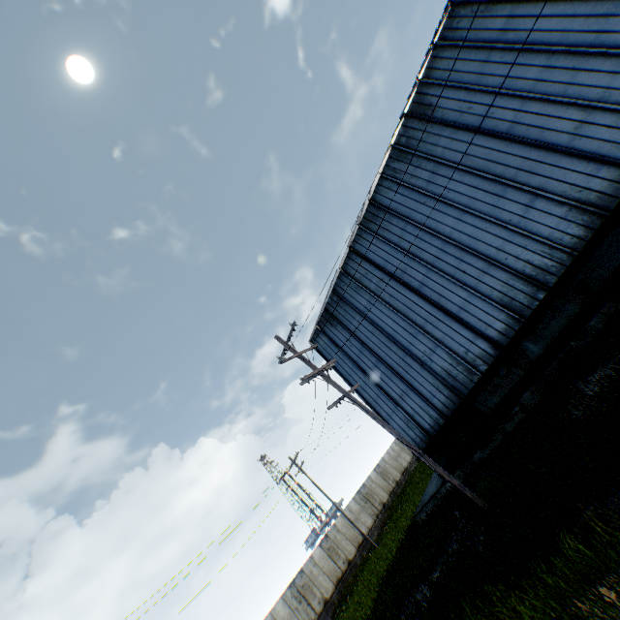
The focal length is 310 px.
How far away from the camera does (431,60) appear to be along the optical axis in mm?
14273

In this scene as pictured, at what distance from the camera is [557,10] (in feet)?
35.8

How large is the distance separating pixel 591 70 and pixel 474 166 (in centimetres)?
418

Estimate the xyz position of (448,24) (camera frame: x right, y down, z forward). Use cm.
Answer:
(607, -1255, 1364)

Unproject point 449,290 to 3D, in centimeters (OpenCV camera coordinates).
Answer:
(647, -92, 1432)

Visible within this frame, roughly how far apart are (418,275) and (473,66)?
29.4ft

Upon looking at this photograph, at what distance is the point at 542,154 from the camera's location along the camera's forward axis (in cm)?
1146

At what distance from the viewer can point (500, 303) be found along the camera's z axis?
1282 centimetres

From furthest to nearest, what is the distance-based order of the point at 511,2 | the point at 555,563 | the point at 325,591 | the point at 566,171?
the point at 325,591, the point at 511,2, the point at 566,171, the point at 555,563

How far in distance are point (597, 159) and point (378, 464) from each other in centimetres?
3501

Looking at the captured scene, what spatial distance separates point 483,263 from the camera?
13188 millimetres

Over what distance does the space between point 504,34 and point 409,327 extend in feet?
41.2

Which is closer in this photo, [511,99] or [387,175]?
[511,99]

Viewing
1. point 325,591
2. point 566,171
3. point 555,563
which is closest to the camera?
point 555,563

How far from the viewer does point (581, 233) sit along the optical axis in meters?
10.8

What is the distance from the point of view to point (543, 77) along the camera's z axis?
1130 cm

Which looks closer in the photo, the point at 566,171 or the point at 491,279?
the point at 566,171

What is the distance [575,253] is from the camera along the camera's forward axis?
1086 centimetres

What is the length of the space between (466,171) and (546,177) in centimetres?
303

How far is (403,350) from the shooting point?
16.3 meters

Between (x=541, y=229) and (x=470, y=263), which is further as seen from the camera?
(x=470, y=263)

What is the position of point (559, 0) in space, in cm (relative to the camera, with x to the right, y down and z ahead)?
(873, -1083, 1084)

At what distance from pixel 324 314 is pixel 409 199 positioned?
8.73 m
